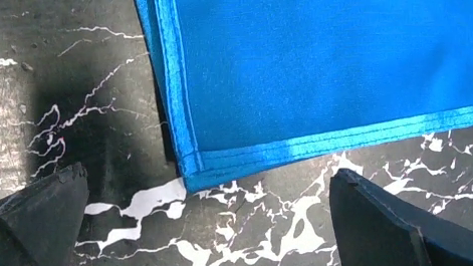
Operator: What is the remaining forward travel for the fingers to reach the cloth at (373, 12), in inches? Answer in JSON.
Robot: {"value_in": 3.1}
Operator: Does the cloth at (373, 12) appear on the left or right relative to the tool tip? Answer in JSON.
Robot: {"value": "right"}
